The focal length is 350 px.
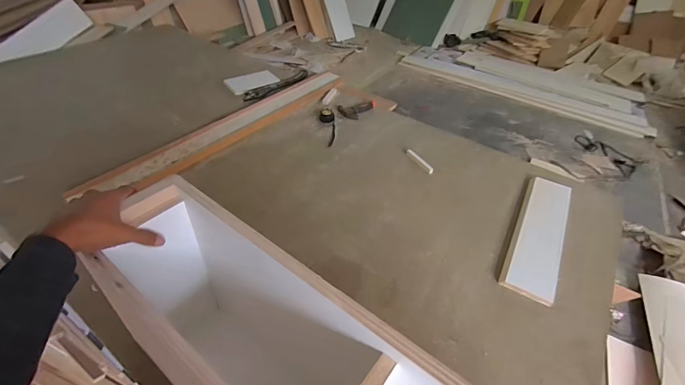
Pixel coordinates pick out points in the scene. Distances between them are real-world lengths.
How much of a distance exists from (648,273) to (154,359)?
2.308 m

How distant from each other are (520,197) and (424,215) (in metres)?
0.315

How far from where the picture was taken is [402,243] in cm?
92.9

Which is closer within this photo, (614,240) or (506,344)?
(506,344)

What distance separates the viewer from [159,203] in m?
0.513

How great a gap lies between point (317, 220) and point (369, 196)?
0.637 feet

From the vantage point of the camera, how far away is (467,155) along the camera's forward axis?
1213 mm

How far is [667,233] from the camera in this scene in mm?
2150

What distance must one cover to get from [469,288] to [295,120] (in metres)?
0.851

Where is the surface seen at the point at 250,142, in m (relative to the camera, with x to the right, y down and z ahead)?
(-0.318, -0.173, 1.198)

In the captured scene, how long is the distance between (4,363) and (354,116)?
1.198m

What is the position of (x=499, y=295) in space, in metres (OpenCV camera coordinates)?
(0.369, 0.243, 0.813)

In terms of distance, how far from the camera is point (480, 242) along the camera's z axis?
3.060 ft

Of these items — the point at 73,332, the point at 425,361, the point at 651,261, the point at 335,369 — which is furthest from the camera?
the point at 651,261

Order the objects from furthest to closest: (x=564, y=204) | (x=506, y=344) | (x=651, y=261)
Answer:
(x=651, y=261) > (x=564, y=204) > (x=506, y=344)

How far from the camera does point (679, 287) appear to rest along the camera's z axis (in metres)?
1.670

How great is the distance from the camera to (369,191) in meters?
1.076

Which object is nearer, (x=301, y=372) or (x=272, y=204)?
(x=301, y=372)

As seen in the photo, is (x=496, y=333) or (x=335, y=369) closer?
(x=335, y=369)

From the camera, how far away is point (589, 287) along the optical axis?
0.819 metres

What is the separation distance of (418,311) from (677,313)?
1623mm

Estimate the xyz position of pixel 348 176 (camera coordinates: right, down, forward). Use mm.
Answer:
(19, -51, 1123)

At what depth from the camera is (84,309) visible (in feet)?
2.363
